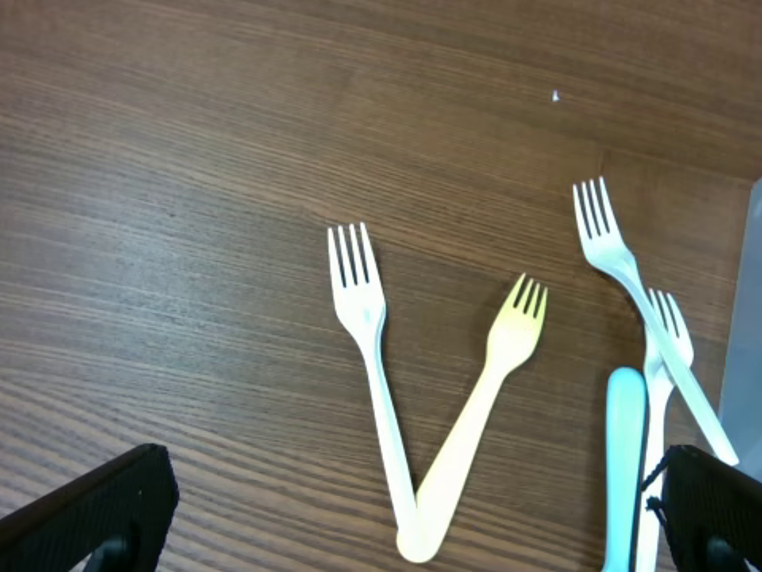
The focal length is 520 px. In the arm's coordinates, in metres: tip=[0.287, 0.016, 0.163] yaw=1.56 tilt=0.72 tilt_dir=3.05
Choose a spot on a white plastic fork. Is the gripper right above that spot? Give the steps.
White plastic fork: at (605, 251)
Spot straight below the gripper: (396, 440)
Error right in the picture ~ 0.121 m
Error up in the picture ~ 0.105 m
Picture right, in the arm's axes = (cos(yaw), sin(yaw)) = (cos(1.56), sin(1.56)) = (0.011, 1.000)
Picture up, in the arm's axes = (-sin(yaw), cos(yaw)) = (-1.000, 0.011)
Move = error right * picture right + error up * picture up = 0.121 * (0.011, 1.000) + 0.105 * (-1.000, 0.011) = (-0.104, 0.122) m
Target = tip + move = (0.287, 0.016) + (-0.104, 0.122) = (0.183, 0.138) m
Distance to move = sqrt((-0.104)**2 + 0.122**2) = 0.160 m
Lined up (within 0.02 m)? 0.160 >= 0.02, so no
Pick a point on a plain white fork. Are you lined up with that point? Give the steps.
Plain white fork: at (659, 382)
Spot straight below the gripper: (396, 440)
Error right in the picture ~ 0.143 m
Error up in the picture ~ 0.031 m
Picture right, in the arm's axes = (cos(yaw), sin(yaw)) = (cos(1.56), sin(1.56)) = (0.011, 1.000)
Picture up, in the arm's axes = (-sin(yaw), cos(yaw)) = (-1.000, 0.011)
Move = error right * picture right + error up * picture up = 0.143 * (0.011, 1.000) + 0.031 * (-1.000, 0.011) = (-0.029, 0.143) m
Target = tip + move = (0.287, 0.016) + (-0.029, 0.143) = (0.258, 0.159) m
Distance to move = sqrt((-0.029)**2 + 0.143**2) = 0.146 m
Lined up (within 0.02 m)? 0.146 >= 0.02, so no
